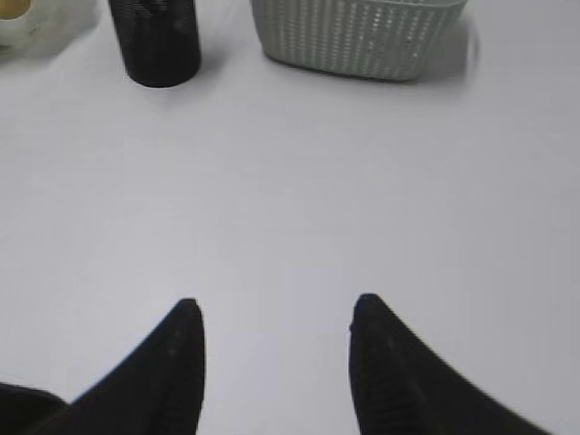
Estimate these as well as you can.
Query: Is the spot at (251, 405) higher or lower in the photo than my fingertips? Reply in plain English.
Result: In the photo, the spot at (251, 405) appears lower than the fingertips.
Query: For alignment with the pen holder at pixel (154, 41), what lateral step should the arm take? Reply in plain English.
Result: Around 103 mm to the left.
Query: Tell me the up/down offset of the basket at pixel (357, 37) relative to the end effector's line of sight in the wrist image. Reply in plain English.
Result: Estimate: 42 mm up.
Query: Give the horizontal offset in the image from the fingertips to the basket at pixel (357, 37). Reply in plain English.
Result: I'd say 75 mm to the right.
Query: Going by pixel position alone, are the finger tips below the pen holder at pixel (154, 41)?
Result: Yes.
